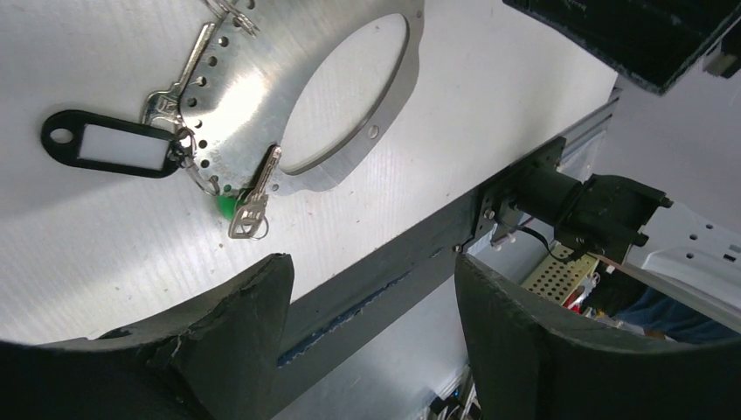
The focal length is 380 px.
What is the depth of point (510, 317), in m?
0.086
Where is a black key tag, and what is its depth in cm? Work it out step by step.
Position in the image: (96, 142)
Endpoints: (106, 171), (115, 119)
Size in pixels = sqrt((115 - 106)**2 + (171 - 119)**2) = 53 px
True size ~ 2.1 cm
Distance = focal length * true size / size in pixels = 380 * 2.1 / 53 = 15.1 cm
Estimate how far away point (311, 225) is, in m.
0.251
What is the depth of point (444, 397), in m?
0.770
